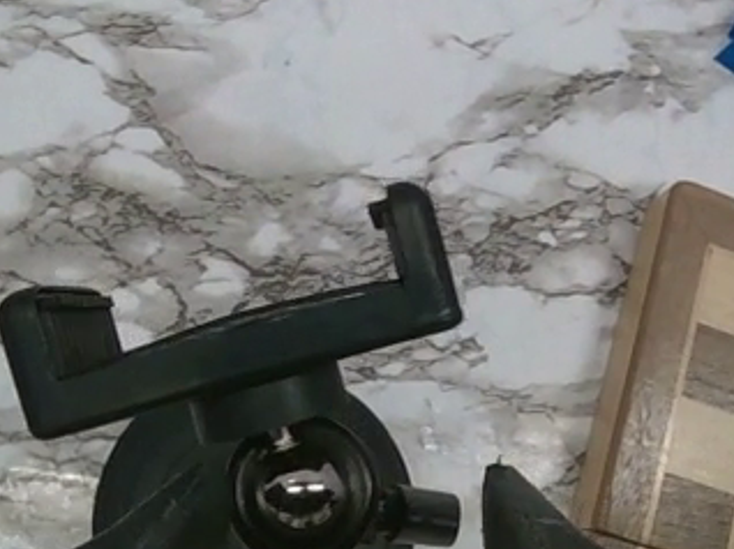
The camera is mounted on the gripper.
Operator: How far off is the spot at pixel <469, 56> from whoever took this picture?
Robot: 38.8 centimetres, roughly.
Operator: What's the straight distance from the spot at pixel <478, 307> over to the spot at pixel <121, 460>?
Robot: About 14.7 centimetres, straight-line.
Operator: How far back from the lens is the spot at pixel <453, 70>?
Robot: 38.5 centimetres from the camera.
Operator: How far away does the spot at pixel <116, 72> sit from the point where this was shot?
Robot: That's 36.0 centimetres.
